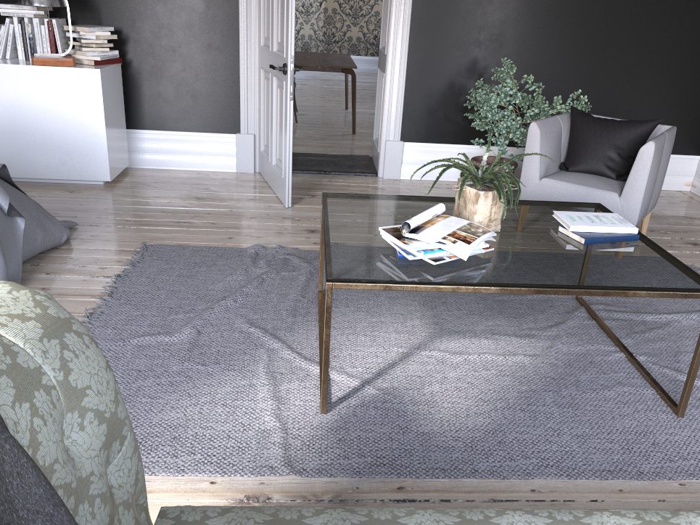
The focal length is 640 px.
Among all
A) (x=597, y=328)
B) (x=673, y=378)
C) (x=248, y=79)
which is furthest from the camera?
(x=248, y=79)

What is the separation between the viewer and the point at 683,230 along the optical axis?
484 centimetres

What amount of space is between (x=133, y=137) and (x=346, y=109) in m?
4.23

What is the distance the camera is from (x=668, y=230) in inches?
190

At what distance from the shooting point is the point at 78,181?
16.7 ft

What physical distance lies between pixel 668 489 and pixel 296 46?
1277 centimetres

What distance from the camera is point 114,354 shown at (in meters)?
2.76

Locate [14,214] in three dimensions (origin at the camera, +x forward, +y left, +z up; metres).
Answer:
(3.40, 1.76, 0.25)

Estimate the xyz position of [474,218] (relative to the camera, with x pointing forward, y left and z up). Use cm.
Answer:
(273, -53, 19)

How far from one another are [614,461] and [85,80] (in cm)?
431

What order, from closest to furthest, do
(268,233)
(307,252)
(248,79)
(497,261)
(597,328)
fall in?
(497,261) < (597,328) < (307,252) < (268,233) < (248,79)

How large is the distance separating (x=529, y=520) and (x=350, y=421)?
108 cm

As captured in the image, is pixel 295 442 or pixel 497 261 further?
pixel 497 261

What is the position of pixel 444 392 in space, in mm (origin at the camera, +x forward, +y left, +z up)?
(2618, -386, -533)

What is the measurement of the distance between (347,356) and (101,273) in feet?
5.12

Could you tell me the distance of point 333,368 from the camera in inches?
108

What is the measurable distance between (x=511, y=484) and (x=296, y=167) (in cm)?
419

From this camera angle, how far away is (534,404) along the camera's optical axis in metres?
2.57

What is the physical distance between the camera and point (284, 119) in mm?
4627

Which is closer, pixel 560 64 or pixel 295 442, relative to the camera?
pixel 295 442

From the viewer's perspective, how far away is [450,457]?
2243 mm

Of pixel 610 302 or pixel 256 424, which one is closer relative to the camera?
pixel 256 424

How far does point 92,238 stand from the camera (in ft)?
13.2
